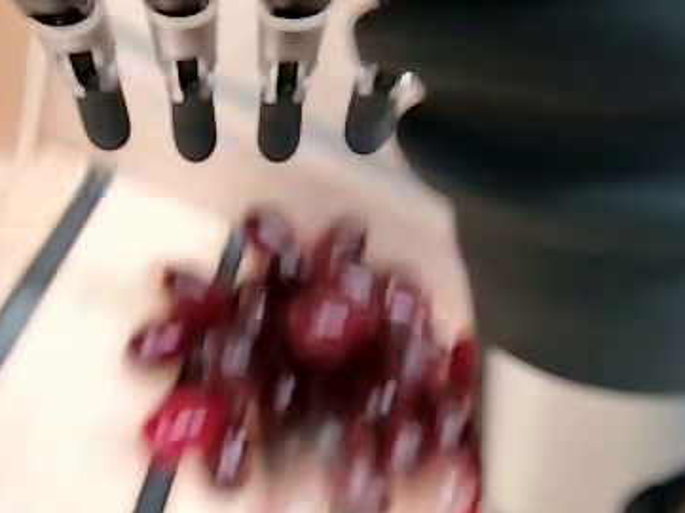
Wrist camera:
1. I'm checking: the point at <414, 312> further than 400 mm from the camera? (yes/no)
No
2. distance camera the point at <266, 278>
240 mm
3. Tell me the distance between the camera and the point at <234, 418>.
205 mm
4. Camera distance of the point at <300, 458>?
208 mm
